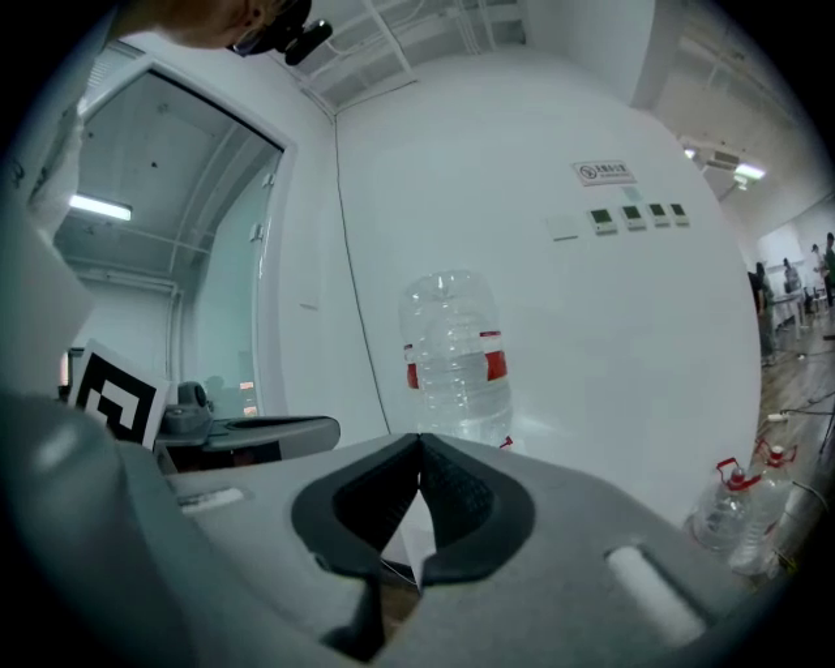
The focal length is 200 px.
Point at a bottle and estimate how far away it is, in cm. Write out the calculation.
Pixel: (448, 309)
Opposite edges: (408, 368), (503, 354)
Apparent span = √((503 − 408)² + (368 − 354)²) = 96 px
Actual span ≈ 22.0 cm
Distance = focal length × actual span / apparent span = 200 × 22.0 / 96 = 45.8 cm
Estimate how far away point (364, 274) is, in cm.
78.9
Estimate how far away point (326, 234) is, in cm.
89.8
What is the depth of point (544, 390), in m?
0.53
